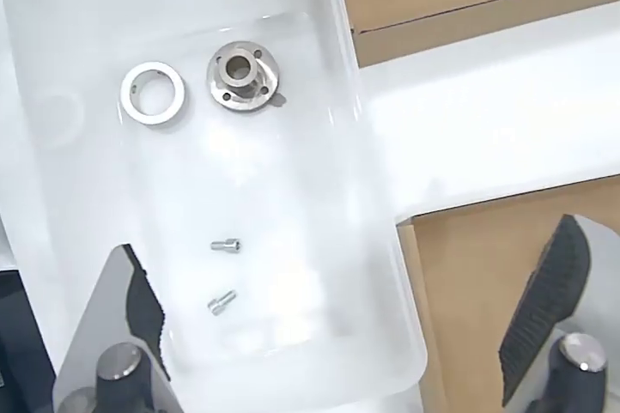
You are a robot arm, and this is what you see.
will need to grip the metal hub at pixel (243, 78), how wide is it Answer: 5.6cm.
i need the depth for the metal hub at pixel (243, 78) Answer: 32.6cm.
